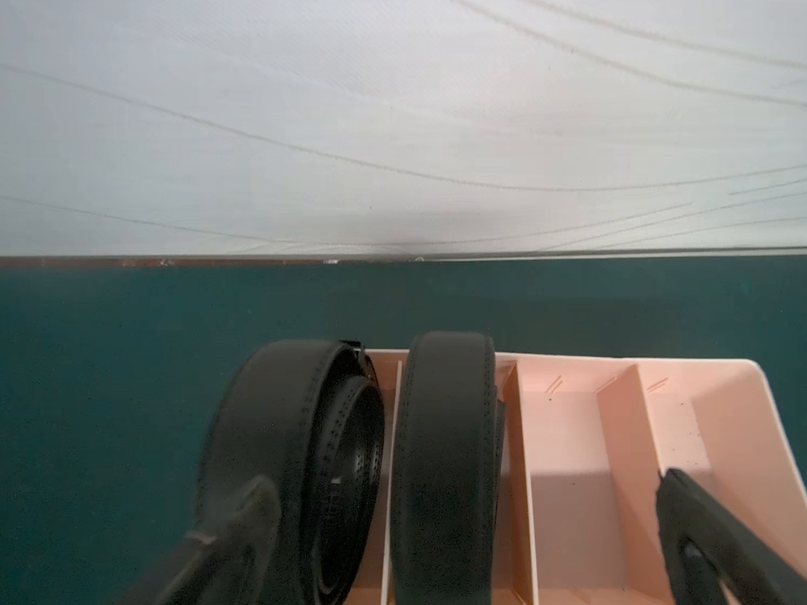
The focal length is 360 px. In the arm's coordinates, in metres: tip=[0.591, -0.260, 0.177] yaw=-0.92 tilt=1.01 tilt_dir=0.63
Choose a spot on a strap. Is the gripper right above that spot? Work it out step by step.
Strap: pixel (452, 414)
Going straight down, the gripper lands at: (451, 510)
Offset right in the picture ≈ 0.000 m
Offset up in the picture ≈ 0.028 m
Picture right, in the arm's axes = (cos(yaw), sin(yaw)) = (cos(-0.92), sin(-0.92)) = (0.606, -0.796)
Picture up, in the arm's axes = (-sin(yaw), cos(yaw)) = (0.796, 0.606)
Move = offset right × picture right + offset up × picture up = 0.000 × (0.606, -0.796) + 0.028 × (0.796, 0.606) = (0.022, 0.017) m
Goal = tip + move = (0.591, -0.260) + (0.022, 0.017) = (0.613, -0.243) m
Length of the move = √(0.022² + 0.017²) = 0.028 m
Lined up (within 0.02 m)? 0.028 ≥ 0.02, so no
